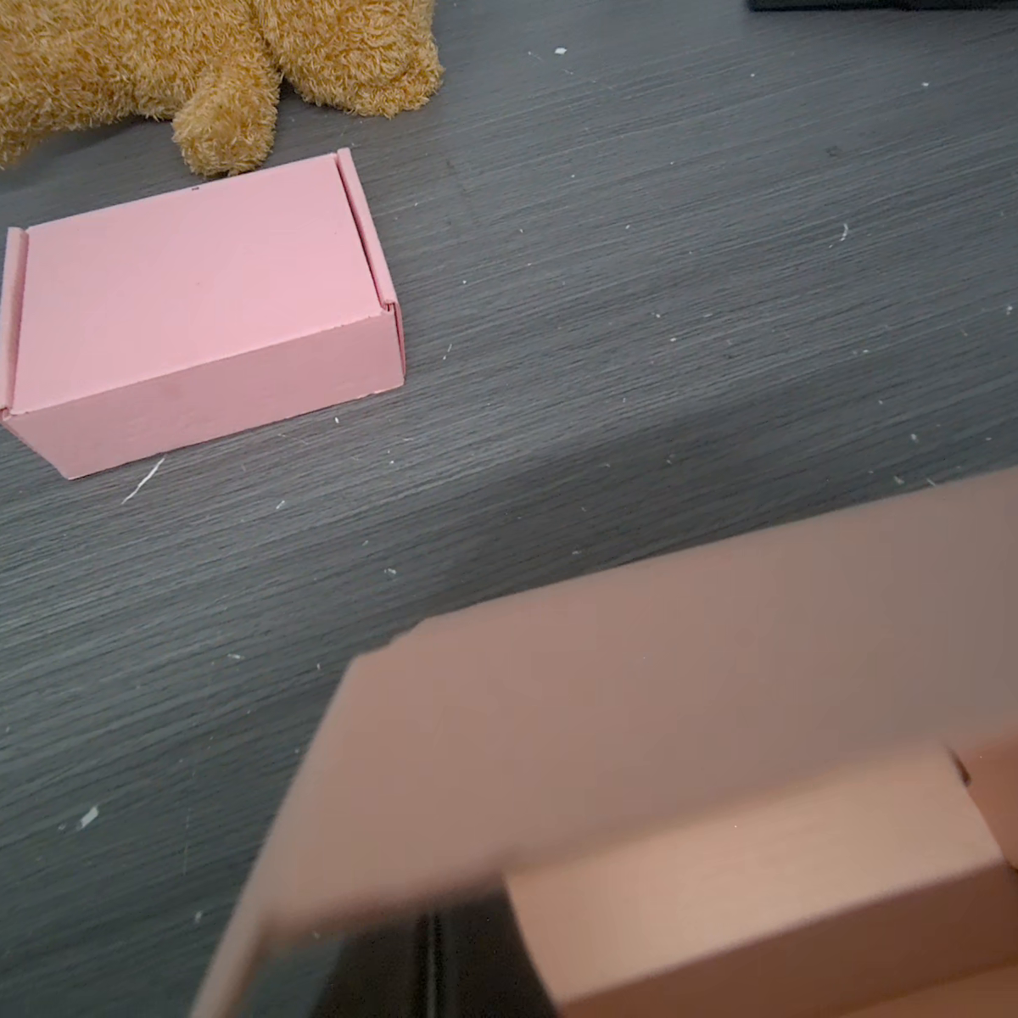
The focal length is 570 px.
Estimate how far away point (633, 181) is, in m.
0.30
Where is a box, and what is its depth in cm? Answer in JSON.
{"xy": [198, 312], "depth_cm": 22.4}
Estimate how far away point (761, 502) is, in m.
0.21
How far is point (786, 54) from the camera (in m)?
0.35
